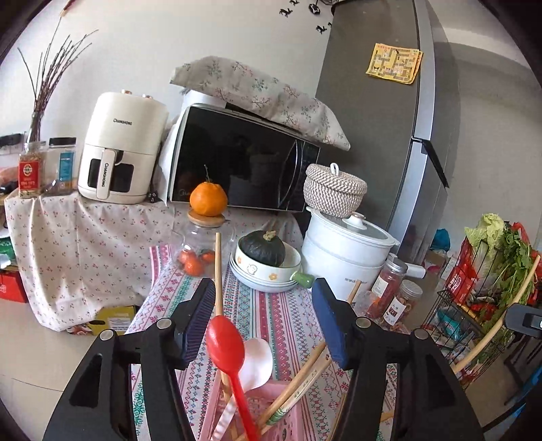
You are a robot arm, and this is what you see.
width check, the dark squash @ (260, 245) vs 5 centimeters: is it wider yes
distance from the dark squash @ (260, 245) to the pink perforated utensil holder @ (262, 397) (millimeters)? 314 millimeters
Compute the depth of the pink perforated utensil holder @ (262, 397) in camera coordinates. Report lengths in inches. 6.0 inches
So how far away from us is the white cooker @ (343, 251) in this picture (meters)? 0.422 meters
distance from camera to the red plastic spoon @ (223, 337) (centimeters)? 10.9 centimeters
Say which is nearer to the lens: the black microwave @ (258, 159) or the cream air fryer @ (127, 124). the cream air fryer
